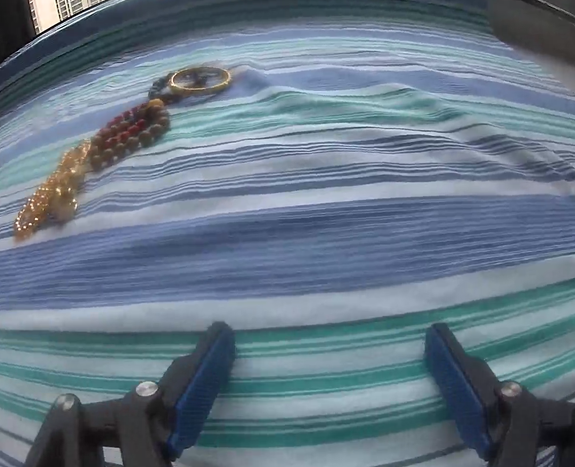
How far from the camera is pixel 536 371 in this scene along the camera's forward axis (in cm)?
9.1

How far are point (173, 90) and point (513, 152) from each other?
30.5 cm

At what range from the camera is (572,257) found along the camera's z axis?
0.122 m

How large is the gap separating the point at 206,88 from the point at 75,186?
0.495 ft

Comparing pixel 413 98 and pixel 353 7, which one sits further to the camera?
pixel 353 7

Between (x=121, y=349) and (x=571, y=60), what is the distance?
3.456ft

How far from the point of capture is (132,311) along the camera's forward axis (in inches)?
5.19

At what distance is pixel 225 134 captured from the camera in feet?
0.721

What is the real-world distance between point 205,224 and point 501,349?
155mm

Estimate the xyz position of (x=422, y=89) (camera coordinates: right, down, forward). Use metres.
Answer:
(0.125, -0.140, 0.255)

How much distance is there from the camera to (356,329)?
0.118 m

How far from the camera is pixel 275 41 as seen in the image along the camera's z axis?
384mm

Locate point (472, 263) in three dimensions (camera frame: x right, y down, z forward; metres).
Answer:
(0.088, 0.015, 0.130)

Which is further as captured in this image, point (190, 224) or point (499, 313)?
point (190, 224)

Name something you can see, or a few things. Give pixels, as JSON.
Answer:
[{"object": "gold bangle", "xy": [201, 80]}]

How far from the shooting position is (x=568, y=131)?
0.211 m

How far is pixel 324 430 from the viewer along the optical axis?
0.094 metres
